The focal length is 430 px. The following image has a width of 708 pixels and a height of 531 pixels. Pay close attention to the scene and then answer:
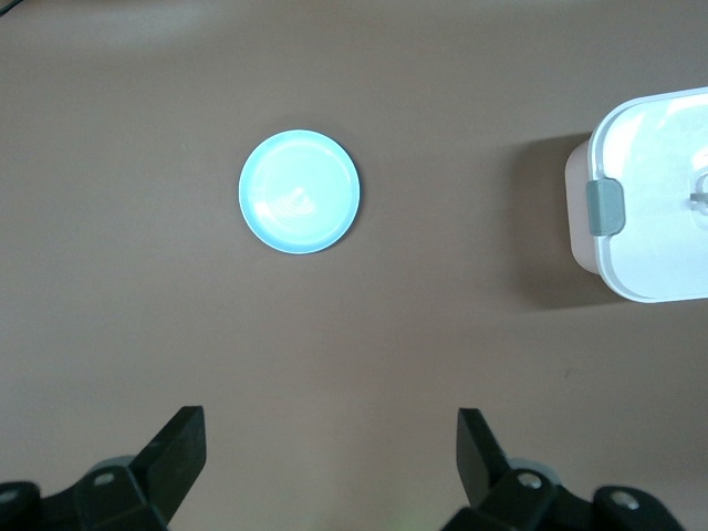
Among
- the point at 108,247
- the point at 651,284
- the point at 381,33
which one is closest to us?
the point at 651,284

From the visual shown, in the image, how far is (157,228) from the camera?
2.251 ft

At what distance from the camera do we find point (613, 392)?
0.670 metres

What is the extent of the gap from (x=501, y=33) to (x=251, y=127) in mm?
401

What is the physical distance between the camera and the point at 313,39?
646 mm

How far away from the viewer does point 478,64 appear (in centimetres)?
63.7

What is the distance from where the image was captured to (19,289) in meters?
0.708

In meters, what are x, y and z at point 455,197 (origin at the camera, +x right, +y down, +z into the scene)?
(0.149, -0.111, 0.656)

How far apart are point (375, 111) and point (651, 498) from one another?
629 millimetres

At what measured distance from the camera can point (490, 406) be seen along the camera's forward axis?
68.3 cm

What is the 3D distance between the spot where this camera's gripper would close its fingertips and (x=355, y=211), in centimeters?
51.1

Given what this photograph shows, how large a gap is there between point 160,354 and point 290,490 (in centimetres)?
31.3

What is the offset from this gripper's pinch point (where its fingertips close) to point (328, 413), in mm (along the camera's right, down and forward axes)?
(-38, 171, 534)

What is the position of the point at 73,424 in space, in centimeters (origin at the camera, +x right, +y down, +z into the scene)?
(-48.4, 26.3, 72.5)

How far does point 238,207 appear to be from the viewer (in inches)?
26.61

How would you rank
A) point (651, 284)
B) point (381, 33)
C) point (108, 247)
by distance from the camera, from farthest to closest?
point (108, 247) > point (381, 33) > point (651, 284)

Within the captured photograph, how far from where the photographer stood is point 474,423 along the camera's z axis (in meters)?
0.135

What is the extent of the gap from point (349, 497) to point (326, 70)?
68.5cm

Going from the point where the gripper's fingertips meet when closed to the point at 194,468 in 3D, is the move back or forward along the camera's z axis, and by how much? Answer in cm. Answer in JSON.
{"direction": "back", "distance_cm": 2.2}

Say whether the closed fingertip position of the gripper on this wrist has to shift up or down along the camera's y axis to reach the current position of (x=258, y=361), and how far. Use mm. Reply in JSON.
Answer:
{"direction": "down", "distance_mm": 86}

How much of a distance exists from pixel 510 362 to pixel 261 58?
0.610m

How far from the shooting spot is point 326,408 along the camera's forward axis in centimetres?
69.7

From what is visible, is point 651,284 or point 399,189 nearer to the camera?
point 651,284

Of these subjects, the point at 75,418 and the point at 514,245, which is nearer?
the point at 514,245

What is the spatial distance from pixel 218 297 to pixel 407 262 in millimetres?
308

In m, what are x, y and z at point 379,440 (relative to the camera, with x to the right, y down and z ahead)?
(0.037, 0.278, 0.698)
